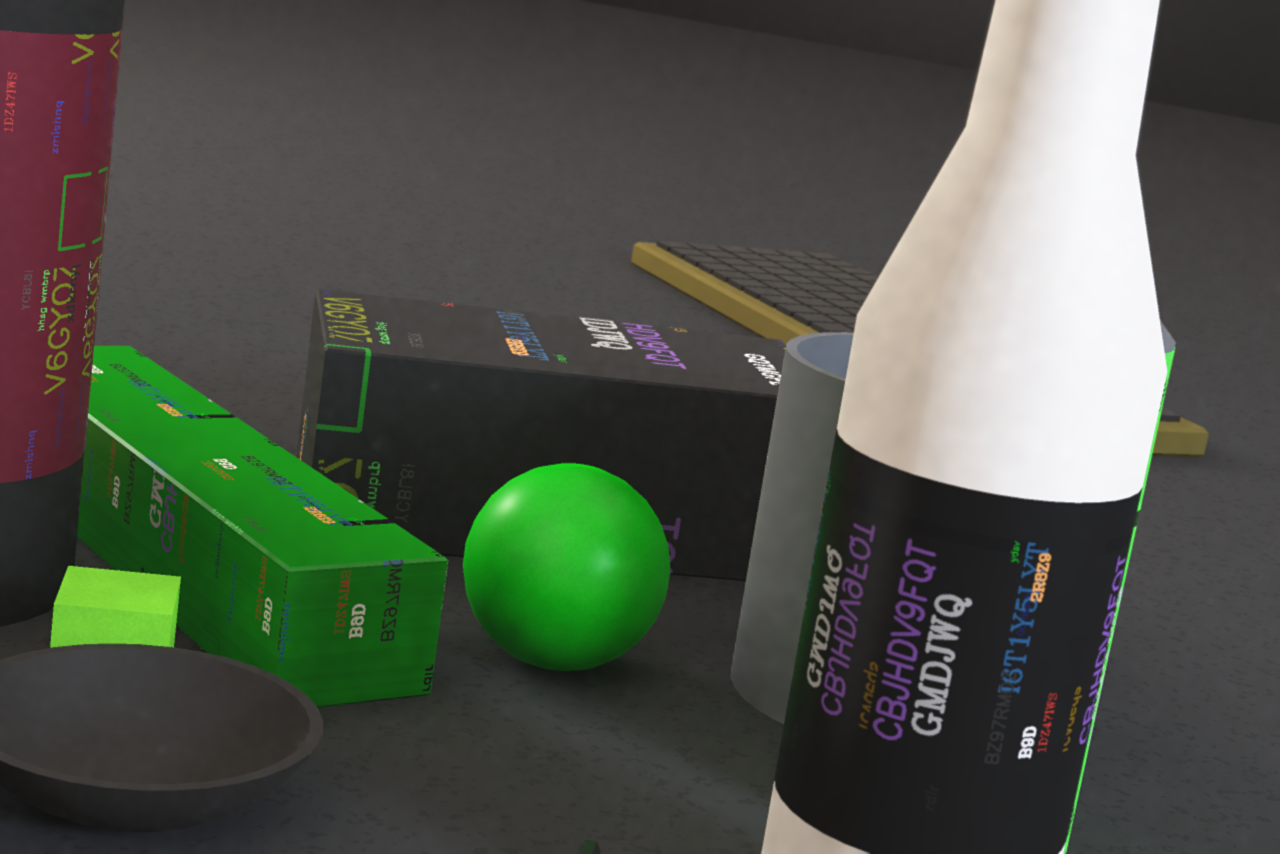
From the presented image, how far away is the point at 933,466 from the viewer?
397 mm

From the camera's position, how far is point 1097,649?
41.5 centimetres

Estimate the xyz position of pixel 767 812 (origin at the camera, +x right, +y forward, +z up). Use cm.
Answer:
(3.1, 52.5, -9.4)

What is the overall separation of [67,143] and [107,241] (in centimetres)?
54.4

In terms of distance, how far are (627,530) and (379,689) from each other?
77 mm

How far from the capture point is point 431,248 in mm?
1185

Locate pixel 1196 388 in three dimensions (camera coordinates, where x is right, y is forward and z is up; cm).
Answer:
(29.0, 112.4, 2.0)

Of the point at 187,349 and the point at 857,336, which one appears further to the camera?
the point at 187,349

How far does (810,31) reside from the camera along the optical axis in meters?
3.409

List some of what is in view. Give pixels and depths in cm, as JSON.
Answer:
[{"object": "ball", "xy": [566, 567], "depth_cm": 56.5}]

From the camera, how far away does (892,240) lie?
147.1 cm

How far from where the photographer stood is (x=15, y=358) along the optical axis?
547mm

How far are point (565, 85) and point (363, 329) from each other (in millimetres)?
1507

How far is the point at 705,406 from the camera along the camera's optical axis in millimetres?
678

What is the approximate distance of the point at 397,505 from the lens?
669mm

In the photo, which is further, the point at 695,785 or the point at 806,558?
the point at 806,558

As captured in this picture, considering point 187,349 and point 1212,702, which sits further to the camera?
point 187,349

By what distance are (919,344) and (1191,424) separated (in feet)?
1.983
